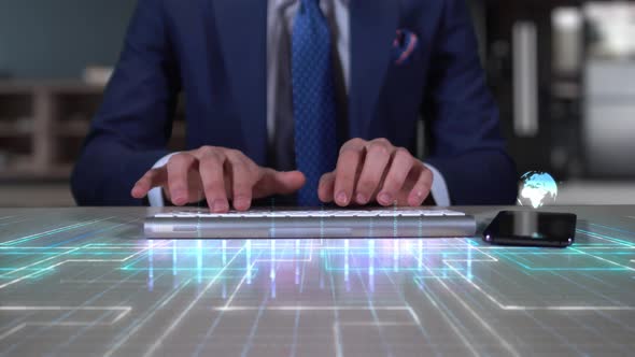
Question: How long is the white keyboard near x=309, y=213 please? Give it in cm.
Answer: 28.1 cm.

Question: How long is the keyboard near x=309, y=224 please? Give it in cm.
Answer: 27.7 cm.

